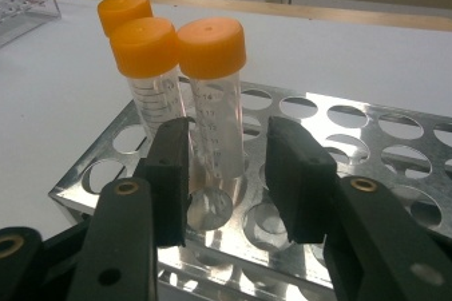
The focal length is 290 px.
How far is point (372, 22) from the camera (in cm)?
41.9
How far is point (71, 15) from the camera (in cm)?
43.8
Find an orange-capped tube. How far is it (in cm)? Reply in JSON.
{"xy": [211, 36], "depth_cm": 8.3}
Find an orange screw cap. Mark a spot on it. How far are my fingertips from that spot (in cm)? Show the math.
Where the fingertips would meet: pixel (230, 161), depth ≈ 11.2 cm
Orange screw cap: pixel (145, 39), depth ≈ 8.5 cm
Forward = object depth − fingertip depth = 8.5 − 11.2 = -2.7 cm
Right of the fingertips ≈ -2.7 cm
Down from the fingertips ≈ -3.7 cm
Distance = √(forward² + right² + down²) = √((-2.7)² + (-2.7)² + (-3.7)²) = 5.3 cm
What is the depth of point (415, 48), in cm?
32.3
